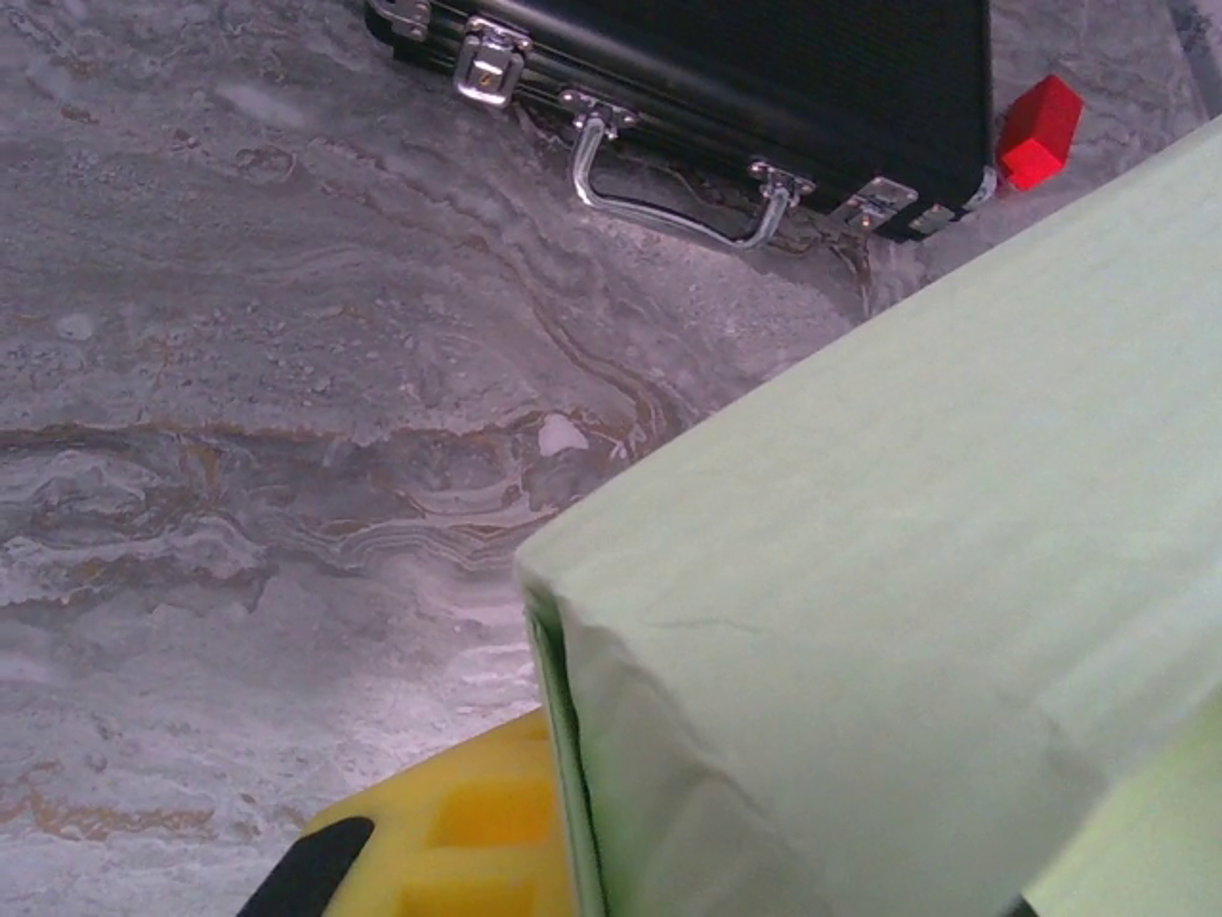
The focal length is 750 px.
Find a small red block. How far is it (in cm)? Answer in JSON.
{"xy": [1041, 119], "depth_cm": 44.8}
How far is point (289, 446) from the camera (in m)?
0.28
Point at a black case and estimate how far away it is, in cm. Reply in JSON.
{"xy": [863, 96], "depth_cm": 34.1}
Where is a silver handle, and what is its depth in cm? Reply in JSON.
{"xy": [783, 190], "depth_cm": 35.5}
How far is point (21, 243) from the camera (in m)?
0.26
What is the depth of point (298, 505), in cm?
27.6
